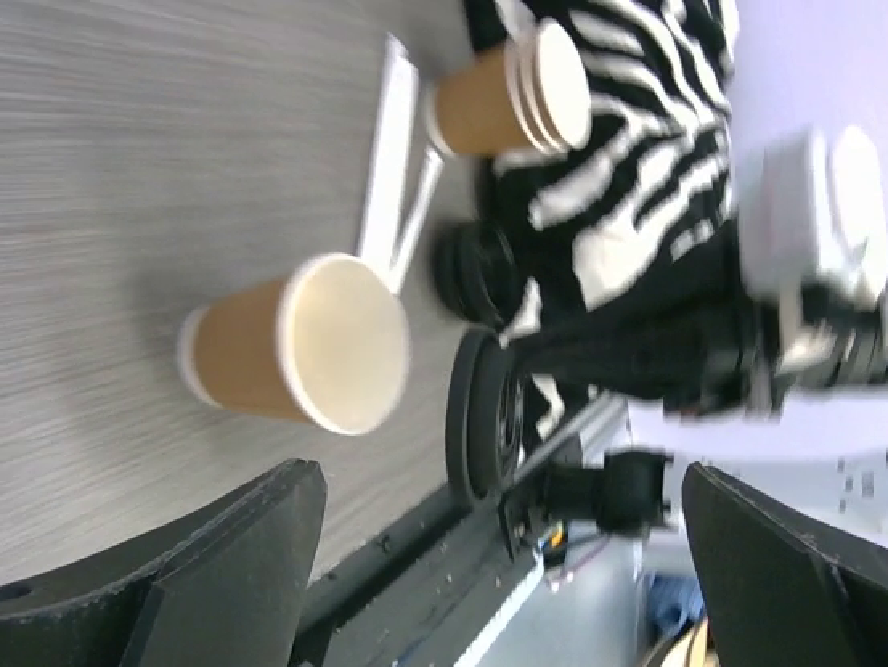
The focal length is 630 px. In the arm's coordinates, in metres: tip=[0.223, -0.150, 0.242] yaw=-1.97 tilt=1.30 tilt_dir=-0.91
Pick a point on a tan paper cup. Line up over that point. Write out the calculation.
Tan paper cup: pixel (309, 347)
Spot straight below the gripper: (18, 464)
Error right in the picture ~ 0.074 m
Error up in the picture ~ 0.054 m
Picture right, in the arm's axes = (cos(yaw), sin(yaw)) = (cos(-1.97), sin(-1.97)) = (-0.389, -0.921)
Picture up, in the arm's axes = (-sin(yaw), cos(yaw)) = (0.921, -0.389)
Move = error right * picture right + error up * picture up = 0.074 * (-0.389, -0.921) + 0.054 * (0.921, -0.389) = (0.021, -0.089) m
Goal = tip + move = (0.223, -0.150) + (0.021, -0.089) = (0.244, -0.239) m
Length of the move = sqrt(0.021**2 + (-0.089)**2) = 0.091 m
Already lined up (within 0.02 m)? 0.091 >= 0.02, so no
